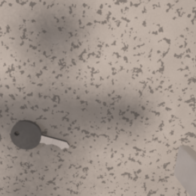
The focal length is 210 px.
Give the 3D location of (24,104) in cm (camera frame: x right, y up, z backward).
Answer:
(-5.6, -0.5, -15.6)

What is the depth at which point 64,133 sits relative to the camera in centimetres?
16.6

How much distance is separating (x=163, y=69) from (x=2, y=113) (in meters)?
0.123

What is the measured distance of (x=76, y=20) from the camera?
143mm

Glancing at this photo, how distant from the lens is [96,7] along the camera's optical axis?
142 mm

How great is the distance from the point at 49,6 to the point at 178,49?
3.63 inches

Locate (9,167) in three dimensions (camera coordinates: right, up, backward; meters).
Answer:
(-0.074, -0.058, -0.170)

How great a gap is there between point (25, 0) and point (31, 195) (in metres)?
0.156

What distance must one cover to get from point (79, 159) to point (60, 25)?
10.5 centimetres

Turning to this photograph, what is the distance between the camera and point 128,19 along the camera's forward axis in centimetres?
14.7

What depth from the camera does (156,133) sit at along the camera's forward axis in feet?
0.572

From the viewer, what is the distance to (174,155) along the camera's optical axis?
182mm

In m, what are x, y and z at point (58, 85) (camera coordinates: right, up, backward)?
(-0.029, 0.009, -0.154)

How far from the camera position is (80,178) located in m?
0.180

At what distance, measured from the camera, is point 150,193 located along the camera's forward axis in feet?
0.627

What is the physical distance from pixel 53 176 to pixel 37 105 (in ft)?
0.212

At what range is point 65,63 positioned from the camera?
15.0 cm
